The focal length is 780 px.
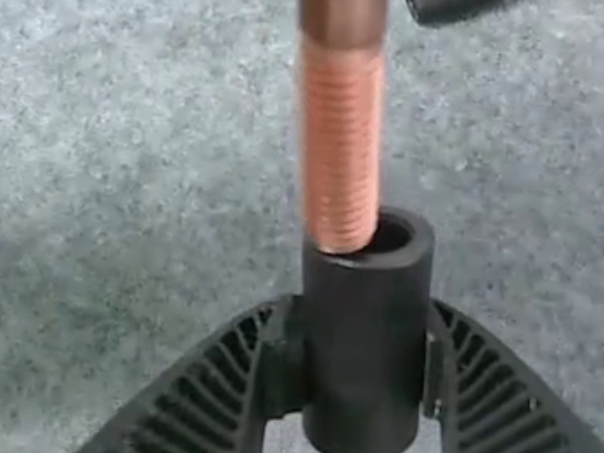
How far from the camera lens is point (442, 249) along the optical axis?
23.8 cm

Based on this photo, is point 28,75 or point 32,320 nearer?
point 32,320

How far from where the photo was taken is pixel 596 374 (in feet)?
0.712

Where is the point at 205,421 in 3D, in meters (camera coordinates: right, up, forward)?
(-0.012, -0.024, 0.099)

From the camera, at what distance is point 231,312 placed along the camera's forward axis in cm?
24.0

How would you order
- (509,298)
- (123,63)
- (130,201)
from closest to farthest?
(509,298), (130,201), (123,63)

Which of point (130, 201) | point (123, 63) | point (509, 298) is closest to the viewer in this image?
point (509, 298)

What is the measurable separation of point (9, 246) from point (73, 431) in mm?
63

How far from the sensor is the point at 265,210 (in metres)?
0.252

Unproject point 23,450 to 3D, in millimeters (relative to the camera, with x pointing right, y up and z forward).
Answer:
(-76, -62, 233)

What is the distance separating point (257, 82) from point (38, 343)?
107 millimetres

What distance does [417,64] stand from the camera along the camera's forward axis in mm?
265

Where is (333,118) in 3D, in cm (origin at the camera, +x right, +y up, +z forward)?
(0.4, 1.3, 9.6)

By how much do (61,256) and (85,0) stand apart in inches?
3.90

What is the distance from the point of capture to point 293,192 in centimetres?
25.3

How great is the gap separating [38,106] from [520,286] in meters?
0.171

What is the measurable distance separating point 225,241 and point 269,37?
78 millimetres

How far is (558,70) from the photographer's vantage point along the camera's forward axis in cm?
25.6

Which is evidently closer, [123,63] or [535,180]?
[535,180]

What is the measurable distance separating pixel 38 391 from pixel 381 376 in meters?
0.155

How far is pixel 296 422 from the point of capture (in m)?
0.226

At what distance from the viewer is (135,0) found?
0.955 ft
